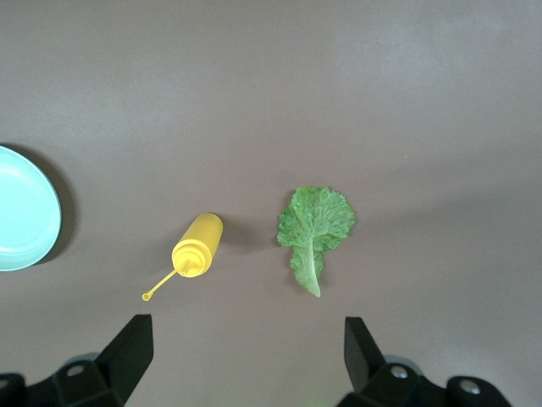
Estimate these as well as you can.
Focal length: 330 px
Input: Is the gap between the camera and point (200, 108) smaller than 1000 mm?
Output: yes
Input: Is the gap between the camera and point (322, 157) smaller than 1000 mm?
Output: yes
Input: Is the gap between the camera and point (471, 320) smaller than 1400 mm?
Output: yes
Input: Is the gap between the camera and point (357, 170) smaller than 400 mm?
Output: no
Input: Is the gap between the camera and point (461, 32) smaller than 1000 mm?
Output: yes
